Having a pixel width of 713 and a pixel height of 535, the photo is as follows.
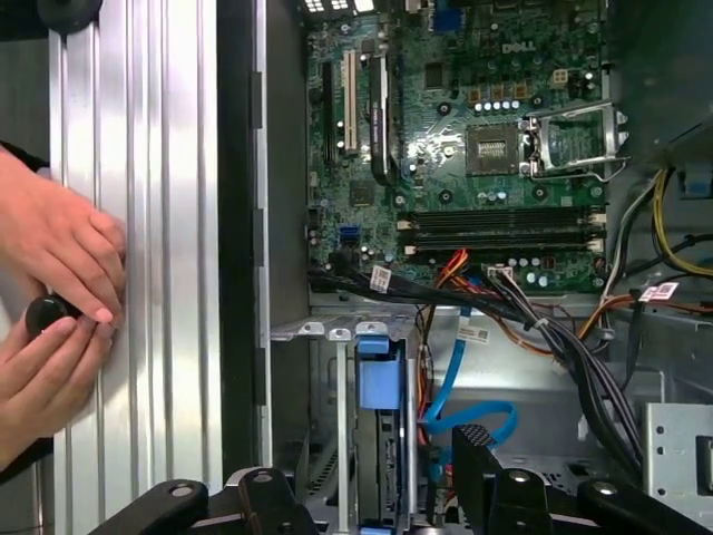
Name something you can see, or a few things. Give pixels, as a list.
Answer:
- blue cable (456, 361)

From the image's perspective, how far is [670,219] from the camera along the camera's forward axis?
34.6 centimetres

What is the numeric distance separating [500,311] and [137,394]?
0.364 m

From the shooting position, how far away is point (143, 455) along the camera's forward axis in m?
0.445

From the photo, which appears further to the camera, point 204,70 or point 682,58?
point 204,70

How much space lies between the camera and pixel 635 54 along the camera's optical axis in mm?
308

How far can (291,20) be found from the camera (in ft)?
1.144

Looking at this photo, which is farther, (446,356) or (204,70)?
(204,70)

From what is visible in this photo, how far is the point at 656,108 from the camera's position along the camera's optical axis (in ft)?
0.917

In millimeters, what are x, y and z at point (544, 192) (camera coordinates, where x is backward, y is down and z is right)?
(-356, -65, 154)

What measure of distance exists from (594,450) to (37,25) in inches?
27.70

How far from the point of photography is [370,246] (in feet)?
1.253

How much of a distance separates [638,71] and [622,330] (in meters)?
0.182

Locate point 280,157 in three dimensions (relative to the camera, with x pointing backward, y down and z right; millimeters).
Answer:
(-323, -84, -54)

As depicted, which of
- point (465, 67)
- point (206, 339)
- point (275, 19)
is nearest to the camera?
point (275, 19)

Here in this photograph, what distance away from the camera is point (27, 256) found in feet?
1.312

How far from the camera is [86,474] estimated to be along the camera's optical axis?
45.7cm

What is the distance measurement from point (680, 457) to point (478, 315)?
0.479 ft
